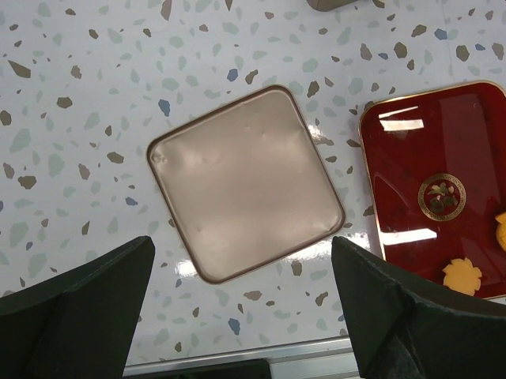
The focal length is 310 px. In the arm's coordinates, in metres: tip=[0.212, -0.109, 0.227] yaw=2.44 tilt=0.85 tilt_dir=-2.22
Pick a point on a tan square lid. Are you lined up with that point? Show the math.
Tan square lid: pixel (243, 179)
Spot straight below the gripper: (258, 213)
Offset right in the image ≈ -0.018 m
Offset up in the image ≈ 0.040 m
Image right, in the arm's axes = (cos(yaw), sin(yaw)) = (cos(2.44), sin(2.44)) = (-0.764, 0.645)
Image up, in the arm's axes = (-sin(yaw), cos(yaw)) = (-0.645, -0.764)
Move = offset right * image right + offset up * image up = -0.018 * (-0.764, 0.645) + 0.040 * (-0.645, -0.764) = (-0.012, -0.042) m
New position = tip + move = (0.212, -0.109) + (-0.012, -0.042) = (0.200, -0.151) m
Distance to move = sqrt((-0.012)^2 + (-0.042)^2) = 0.044 m
Lined up (within 0.02 m)? 0.044 >= 0.02, so no
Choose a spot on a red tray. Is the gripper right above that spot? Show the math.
Red tray: pixel (431, 138)
Spot straight below the gripper: (258, 213)
Offset right in the image ≈ 0.199 m
Offset up in the image ≈ 0.088 m
Image right, in the arm's axes = (cos(yaw), sin(yaw)) = (cos(2.44), sin(2.44)) = (-0.764, 0.645)
Image up, in the arm's axes = (-sin(yaw), cos(yaw)) = (-0.645, -0.764)
Move = offset right * image right + offset up * image up = 0.199 * (-0.764, 0.645) + 0.088 * (-0.645, -0.764) = (-0.209, 0.061) m
New position = tip + move = (0.212, -0.109) + (-0.209, 0.061) = (0.003, -0.048) m
Distance to move = sqrt((-0.209)^2 + 0.061^2) = 0.218 m
Lined up (within 0.02 m)? 0.218 >= 0.02, so no
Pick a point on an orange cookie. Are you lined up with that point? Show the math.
Orange cookie: pixel (462, 276)
Spot straight below the gripper: (258, 213)
Offset right in the image ≈ 0.229 m
Offset up in the image ≈ -0.068 m
Image right, in the arm's axes = (cos(yaw), sin(yaw)) = (cos(2.44), sin(2.44)) = (-0.764, 0.645)
Image up, in the arm's axes = (-sin(yaw), cos(yaw)) = (-0.645, -0.764)
Move = offset right * image right + offset up * image up = 0.229 * (-0.764, 0.645) + (-0.068) * (-0.645, -0.764) = (-0.131, 0.200) m
New position = tip + move = (0.212, -0.109) + (-0.131, 0.200) = (0.081, 0.091) m
Distance to move = sqrt((-0.131)^2 + 0.200^2) = 0.239 m
Lined up (within 0.02 m)? 0.239 >= 0.02, so no
